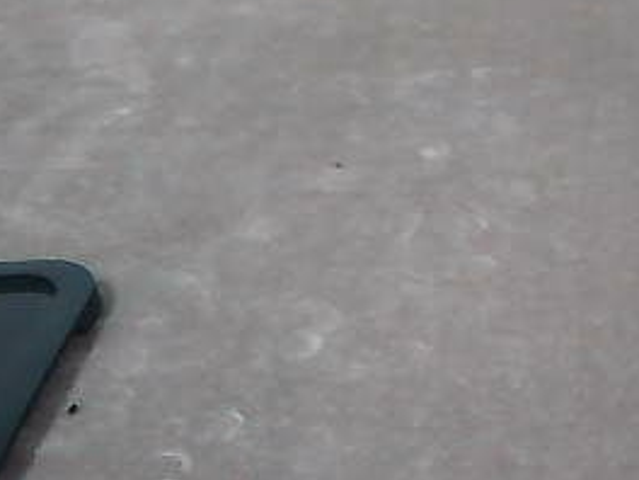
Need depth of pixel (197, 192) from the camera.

About 45.0 cm

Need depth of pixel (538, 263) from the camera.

About 37.7 cm

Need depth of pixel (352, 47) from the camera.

About 56.8 cm

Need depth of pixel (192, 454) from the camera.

About 31.4 cm

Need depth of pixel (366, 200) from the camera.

About 43.1 cm

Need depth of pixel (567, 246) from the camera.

About 38.4 cm

